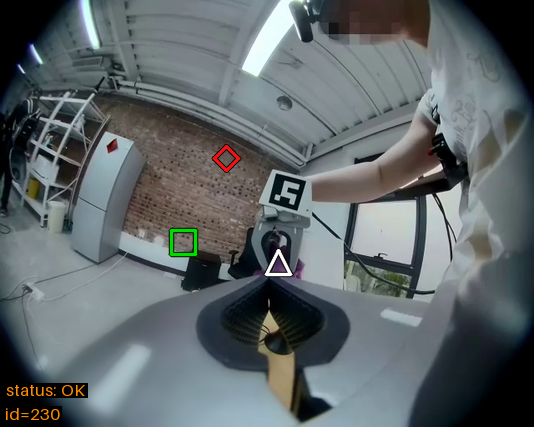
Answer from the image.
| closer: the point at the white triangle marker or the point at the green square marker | The point at the white triangle marker. |
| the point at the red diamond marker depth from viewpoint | 6.5 feet. |
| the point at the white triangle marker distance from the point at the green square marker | 6.4 feet. |
